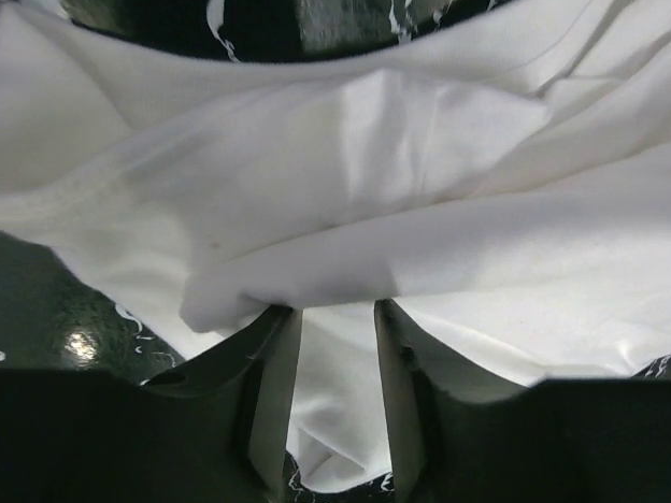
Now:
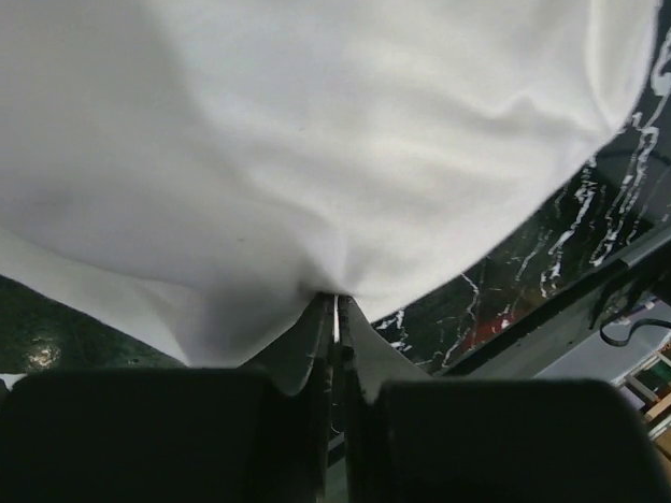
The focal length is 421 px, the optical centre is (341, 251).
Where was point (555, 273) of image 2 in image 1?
hidden
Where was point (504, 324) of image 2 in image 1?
hidden
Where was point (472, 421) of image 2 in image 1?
on the gripper
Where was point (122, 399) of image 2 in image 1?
on the gripper
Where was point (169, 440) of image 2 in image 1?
on the gripper
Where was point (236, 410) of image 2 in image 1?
on the gripper
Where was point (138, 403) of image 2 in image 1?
on the gripper
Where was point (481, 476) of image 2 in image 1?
on the gripper
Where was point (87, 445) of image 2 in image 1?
on the gripper
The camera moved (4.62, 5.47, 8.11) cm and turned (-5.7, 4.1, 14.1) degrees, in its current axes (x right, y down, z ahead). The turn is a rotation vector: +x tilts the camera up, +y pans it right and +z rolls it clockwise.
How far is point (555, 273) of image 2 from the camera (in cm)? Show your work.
Match in image 1: hidden, so can't triangulate
Depth ≈ 32.5 cm
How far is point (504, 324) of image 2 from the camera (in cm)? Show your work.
Match in image 1: hidden, so can't triangulate
Depth ≈ 33.6 cm
